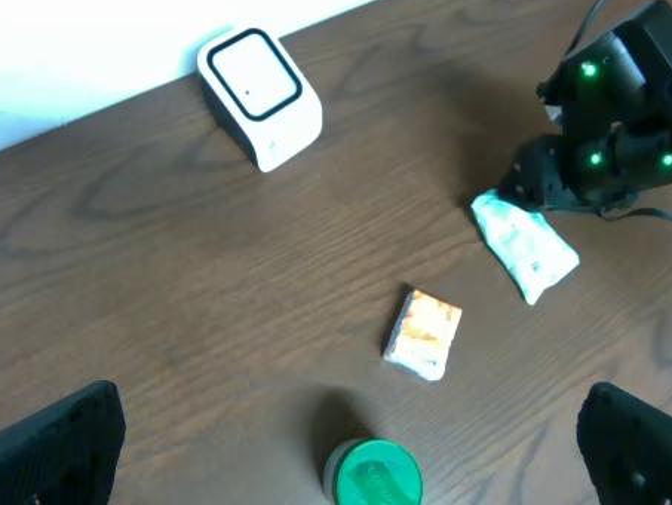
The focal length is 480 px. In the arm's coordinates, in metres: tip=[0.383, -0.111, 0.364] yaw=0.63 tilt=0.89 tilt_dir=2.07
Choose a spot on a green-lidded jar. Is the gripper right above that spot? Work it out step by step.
Green-lidded jar: at (371, 470)
Going straight down, the gripper lands at: (277, 442)
Offset right in the image ≈ 0.067 m
Offset up in the image ≈ -0.019 m
Image right, in the arm's axes = (cos(yaw), sin(yaw)) = (cos(0.63), sin(0.63)) = (0.808, 0.589)
Image up, in the arm's axes = (-sin(yaw), cos(yaw)) = (-0.589, 0.808)
Move = offset right × image right + offset up × image up = 0.067 × (0.808, 0.589) + (-0.019) × (-0.589, 0.808) = (0.065, 0.024) m
Target = tip + move = (0.383, -0.111) + (0.065, 0.024) = (0.448, -0.087) m
Distance to move = √(0.065² + 0.024²) = 0.069 m
Lined up (within 0.02 m)? 0.069 ≥ 0.02, so no
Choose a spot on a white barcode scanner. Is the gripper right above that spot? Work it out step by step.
White barcode scanner: at (260, 95)
Going straight down, the gripper lands at: (277, 442)
Offset right in the image ≈ -0.042 m
Offset up in the image ≈ 0.316 m
Image right, in the arm's axes = (cos(yaw), sin(yaw)) = (cos(0.63), sin(0.63)) = (0.808, 0.589)
Image up, in the arm's axes = (-sin(yaw), cos(yaw)) = (-0.589, 0.808)
Move = offset right × image right + offset up × image up = -0.042 × (0.808, 0.589) + 0.316 × (-0.589, 0.808) = (-0.220, 0.231) m
Target = tip + move = (0.383, -0.111) + (-0.220, 0.231) = (0.163, 0.120) m
Distance to move = √((-0.220)² + 0.231²) = 0.319 m
Lined up (within 0.02 m)? 0.319 ≥ 0.02, so no
